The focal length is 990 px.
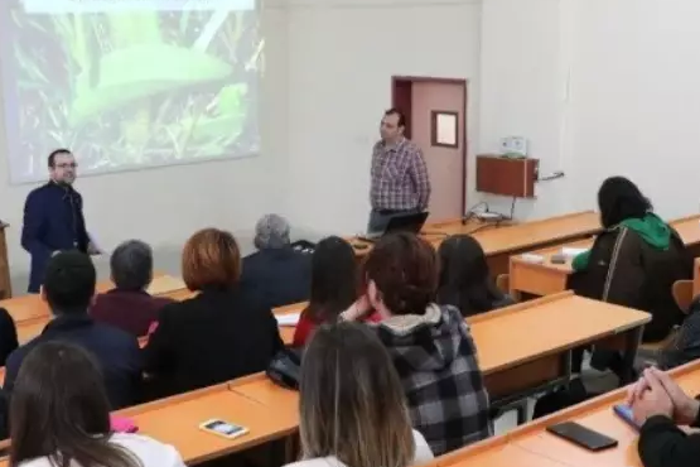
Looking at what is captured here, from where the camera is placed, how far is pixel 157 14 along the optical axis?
864 cm

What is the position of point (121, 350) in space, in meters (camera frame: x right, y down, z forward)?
(-0.75, 0.38, 3.20)

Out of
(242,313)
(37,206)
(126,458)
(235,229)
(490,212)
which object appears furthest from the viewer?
(235,229)

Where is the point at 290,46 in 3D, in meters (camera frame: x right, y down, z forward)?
(-0.57, -1.79, 9.47)

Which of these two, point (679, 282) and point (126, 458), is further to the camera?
point (679, 282)

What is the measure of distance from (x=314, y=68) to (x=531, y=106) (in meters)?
2.60

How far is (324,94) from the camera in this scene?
9183mm

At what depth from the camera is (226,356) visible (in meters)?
3.36

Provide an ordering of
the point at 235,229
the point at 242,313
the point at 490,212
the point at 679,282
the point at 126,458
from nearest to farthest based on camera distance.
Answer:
the point at 126,458
the point at 242,313
the point at 679,282
the point at 490,212
the point at 235,229

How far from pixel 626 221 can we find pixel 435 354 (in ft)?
7.67

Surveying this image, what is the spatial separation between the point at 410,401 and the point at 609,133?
4778 mm

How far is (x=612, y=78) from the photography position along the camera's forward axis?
6961mm

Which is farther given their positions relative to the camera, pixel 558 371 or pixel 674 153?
pixel 674 153

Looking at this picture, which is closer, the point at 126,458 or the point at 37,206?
the point at 126,458

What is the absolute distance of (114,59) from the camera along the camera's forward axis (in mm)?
8463

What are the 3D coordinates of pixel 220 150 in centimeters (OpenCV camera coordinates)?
(-122, -77, 922)

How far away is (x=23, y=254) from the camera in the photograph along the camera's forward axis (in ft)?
26.5

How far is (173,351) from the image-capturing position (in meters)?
3.33

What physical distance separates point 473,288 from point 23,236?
3.16 meters

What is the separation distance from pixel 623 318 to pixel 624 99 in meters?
3.30

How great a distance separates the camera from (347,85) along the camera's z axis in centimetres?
894

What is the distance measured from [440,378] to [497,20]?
17.1 ft

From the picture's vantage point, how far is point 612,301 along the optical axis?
4689 millimetres
